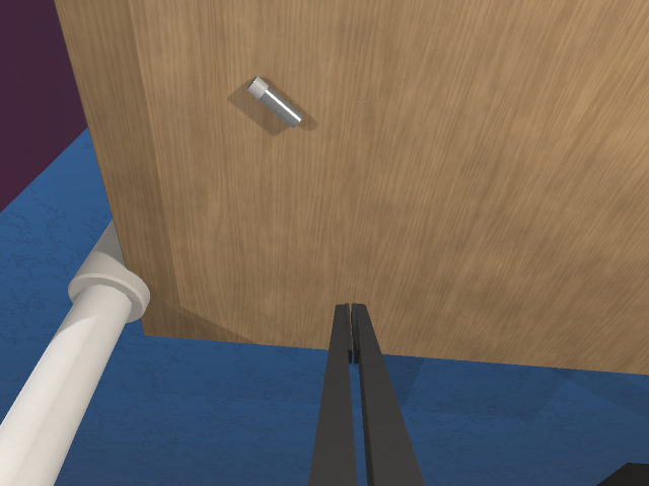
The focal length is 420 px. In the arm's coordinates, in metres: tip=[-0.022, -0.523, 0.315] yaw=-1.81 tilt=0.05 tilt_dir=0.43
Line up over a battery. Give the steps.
Battery: at (274, 101)
Going straight down, the gripper lands at: (340, 71)
Offset right in the picture: about -0.055 m
Offset up in the picture: about -0.020 m
Picture right, in the arm's axes = (cos(yaw), sin(yaw)) = (cos(-1.81), sin(-1.81)) = (-0.237, -0.972)
Picture up, in the arm's axes = (-sin(yaw), cos(yaw)) = (0.972, -0.237)
Move = offset right * picture right + offset up * picture up = -0.055 * (-0.237, -0.972) + (-0.020) * (0.972, -0.237) = (-0.006, 0.058) m
Target = tip + move = (-0.022, -0.523) + (-0.006, 0.058) = (-0.028, -0.465) m
Length of the move = sqrt((-0.006)^2 + 0.058^2) = 0.058 m
Lined up to begin with (within 0.02 m)? 0.058 >= 0.02, so no
